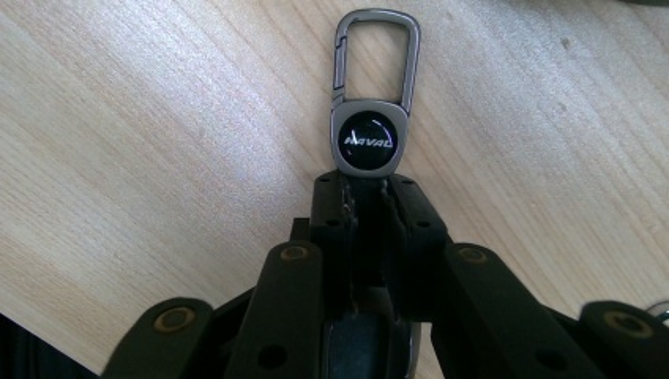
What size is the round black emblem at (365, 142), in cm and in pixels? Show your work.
Real span ≈ 1.4 cm
Endpoints: (347, 161), (388, 120)
Apparent span = √((388 - 347)² + (161 - 120)²) = 58 px
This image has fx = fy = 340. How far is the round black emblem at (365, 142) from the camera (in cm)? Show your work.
Depth = focal length · real span / apparent span = 340 · 1.4 / 58 = 8.2 cm
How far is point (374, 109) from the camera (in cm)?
7.8
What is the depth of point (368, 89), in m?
0.094
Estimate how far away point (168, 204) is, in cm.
10.9
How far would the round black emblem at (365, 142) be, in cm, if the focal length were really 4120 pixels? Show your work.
Depth = focal length · real span / apparent span = 4120 · 1.4 / 58 = 99.4 cm
